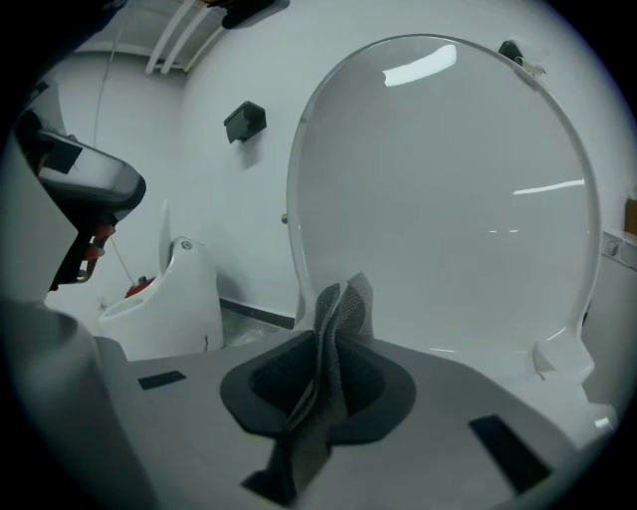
- Depth reading at the grey cloth at <338, 324>?
A) 4.1in
B) 9.0in
C) 19.6in
D) 42.8in
- A
- Is the camera more than 76in away from the spot at <234, 331>?
A) Yes
B) No
- B
- Depth of the spot at <339, 198> from the viewer?
A) 6.4in
B) 3.0in
C) 0.7in
D) 1.4in
- A
- Judge whether the spot at <212, 223> lies more than 20in away from the camera.
A) Yes
B) No
- A
- depth of the spot at <246, 140>
A) 13.0in
B) 23.7in
- B
- Work out how far the spot at <229, 127> is from the camera's viewpoint.
A) 19.8in
B) 38.6in
- A
